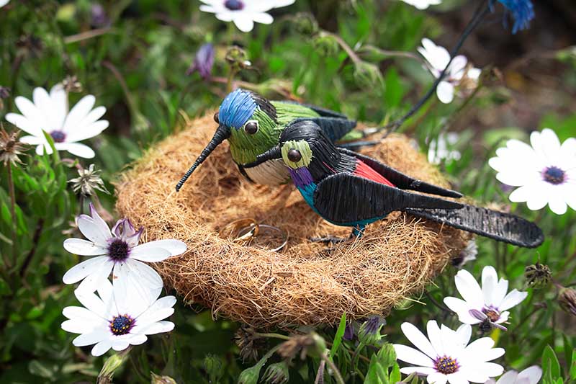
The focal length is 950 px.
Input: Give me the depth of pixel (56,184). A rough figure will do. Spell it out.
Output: Fifty-five centimetres
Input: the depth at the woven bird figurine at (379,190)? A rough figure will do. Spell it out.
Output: Fifty centimetres
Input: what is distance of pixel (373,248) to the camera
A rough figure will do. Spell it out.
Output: Fifty-one centimetres
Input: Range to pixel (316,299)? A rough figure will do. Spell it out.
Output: Forty-eight centimetres
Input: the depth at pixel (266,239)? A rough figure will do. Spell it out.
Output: Fifty-five centimetres
